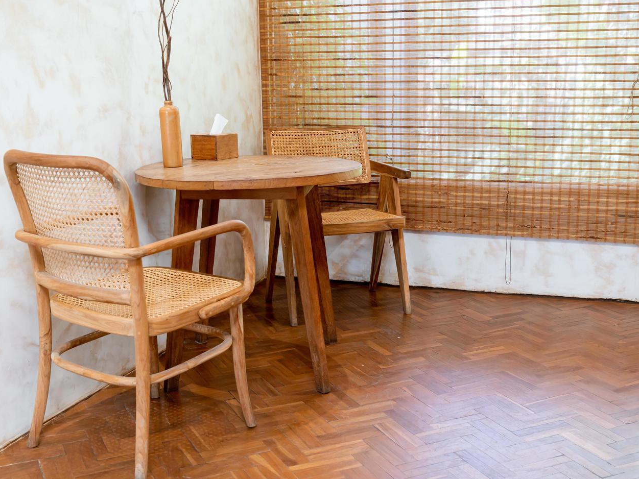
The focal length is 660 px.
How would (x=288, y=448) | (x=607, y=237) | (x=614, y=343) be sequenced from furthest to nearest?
1. (x=607, y=237)
2. (x=614, y=343)
3. (x=288, y=448)

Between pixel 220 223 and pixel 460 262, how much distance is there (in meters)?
2.17

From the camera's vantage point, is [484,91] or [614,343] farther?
[484,91]

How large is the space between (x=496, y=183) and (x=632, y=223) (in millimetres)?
736

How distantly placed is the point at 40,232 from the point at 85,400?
84 cm

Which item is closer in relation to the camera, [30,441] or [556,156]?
[30,441]

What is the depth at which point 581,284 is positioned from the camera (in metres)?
3.63

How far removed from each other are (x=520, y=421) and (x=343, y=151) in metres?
1.70

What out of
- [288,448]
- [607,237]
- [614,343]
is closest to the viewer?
[288,448]

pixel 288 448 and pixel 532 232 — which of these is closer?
pixel 288 448

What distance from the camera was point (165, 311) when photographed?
1.95m

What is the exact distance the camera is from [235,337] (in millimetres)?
2189

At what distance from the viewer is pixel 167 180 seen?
2253 millimetres

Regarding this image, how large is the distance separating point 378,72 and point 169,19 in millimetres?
1302

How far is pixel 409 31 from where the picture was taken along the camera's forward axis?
12.0 feet

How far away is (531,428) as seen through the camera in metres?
2.25

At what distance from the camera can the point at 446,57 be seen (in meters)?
3.60

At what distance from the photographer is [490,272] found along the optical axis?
3.76 metres

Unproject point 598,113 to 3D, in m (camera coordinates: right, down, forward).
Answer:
(1.46, -0.66, 3.43)

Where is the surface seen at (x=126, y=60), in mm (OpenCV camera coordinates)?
(-774, -720, 2644)

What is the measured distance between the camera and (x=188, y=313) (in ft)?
6.43

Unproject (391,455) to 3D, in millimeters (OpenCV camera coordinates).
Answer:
(229, 689, 2098)

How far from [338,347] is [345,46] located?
5.82 ft
